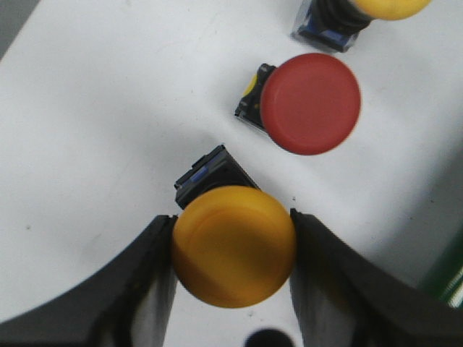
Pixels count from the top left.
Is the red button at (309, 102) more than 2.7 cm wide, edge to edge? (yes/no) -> Yes
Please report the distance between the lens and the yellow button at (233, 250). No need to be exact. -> Around 11 cm
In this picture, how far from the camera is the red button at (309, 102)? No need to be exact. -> Around 13 cm
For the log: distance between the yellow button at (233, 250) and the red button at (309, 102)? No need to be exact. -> Around 6 cm
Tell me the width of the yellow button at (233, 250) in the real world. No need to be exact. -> Around 4 cm
